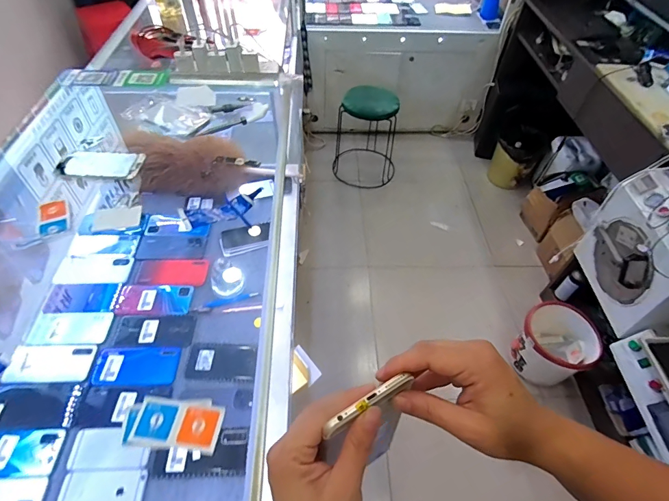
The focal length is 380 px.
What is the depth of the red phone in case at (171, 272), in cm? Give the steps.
Edge pixels: (136, 272), (208, 272)
True size ≈ 17.0 cm
Size in pixels = 208 - 136 = 72 px
Distance from the camera = focal length · true size / size in pixels = 380 · 17.0 / 72 = 89.7 cm
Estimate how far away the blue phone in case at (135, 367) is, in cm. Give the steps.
Edge pixels: (93, 367), (178, 367)
True size ≈ 16.8 cm
Size in pixels = 178 - 93 = 85 px
Distance from the camera = focal length · true size / size in pixels = 380 · 16.8 / 85 = 75.1 cm
